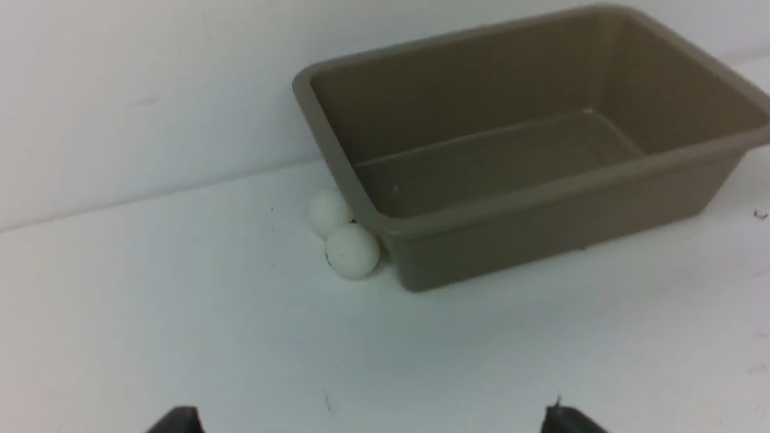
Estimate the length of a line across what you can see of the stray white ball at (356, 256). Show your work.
Actual size ≈ 3.9 cm
Endpoints: (332, 232), (371, 271)
Size in pixels = √((371 − 332)² + (271 − 232)²) = 55 px
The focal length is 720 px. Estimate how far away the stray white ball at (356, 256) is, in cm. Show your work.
Distance = focal length × actual size ÷ size in pixels = 720 × 3.9 ÷ 55 = 51.1 cm
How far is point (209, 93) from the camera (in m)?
0.563
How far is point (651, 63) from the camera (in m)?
0.569
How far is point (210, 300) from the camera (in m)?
0.515
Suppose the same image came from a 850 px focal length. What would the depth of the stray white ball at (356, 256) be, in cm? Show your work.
Distance = focal length × actual size ÷ size in pixels = 850 × 3.9 ÷ 55 = 60.3 cm
